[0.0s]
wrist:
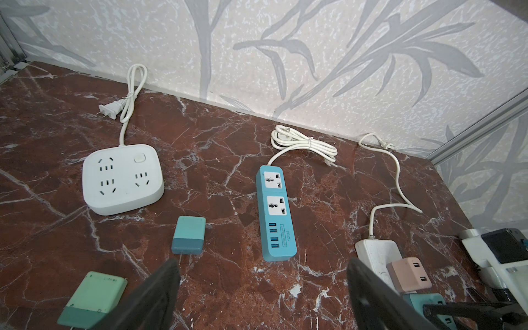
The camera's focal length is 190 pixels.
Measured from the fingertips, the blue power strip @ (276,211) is 233 mm away.
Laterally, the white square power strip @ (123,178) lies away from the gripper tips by 208 mm left.
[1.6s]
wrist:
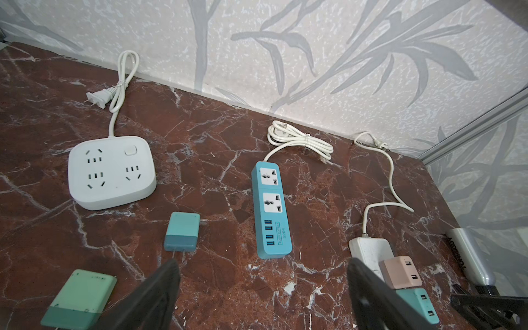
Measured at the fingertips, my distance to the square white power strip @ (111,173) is 274 mm.
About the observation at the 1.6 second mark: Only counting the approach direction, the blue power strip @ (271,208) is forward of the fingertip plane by 192 mm.
